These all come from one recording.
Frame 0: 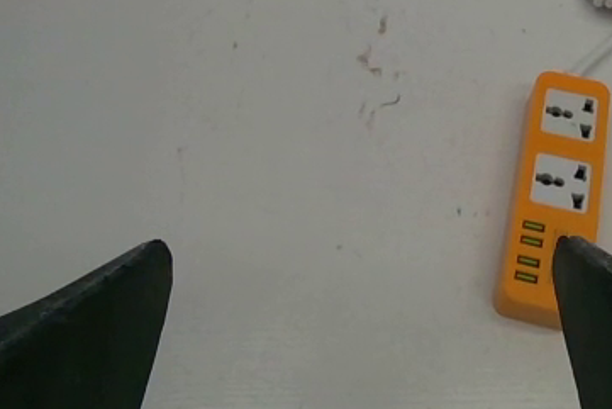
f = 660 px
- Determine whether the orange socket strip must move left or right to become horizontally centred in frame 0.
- Left
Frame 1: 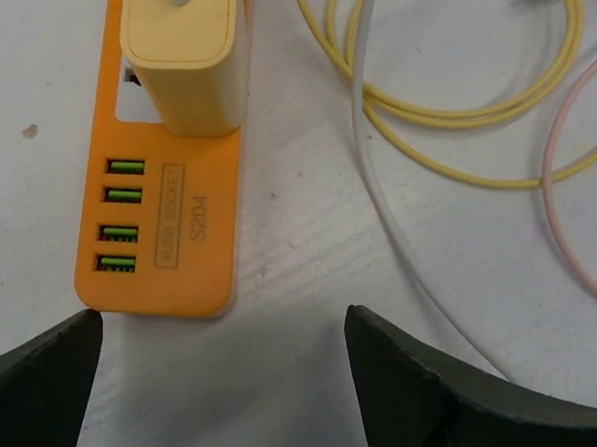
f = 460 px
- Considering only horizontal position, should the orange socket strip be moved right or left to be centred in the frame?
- Right
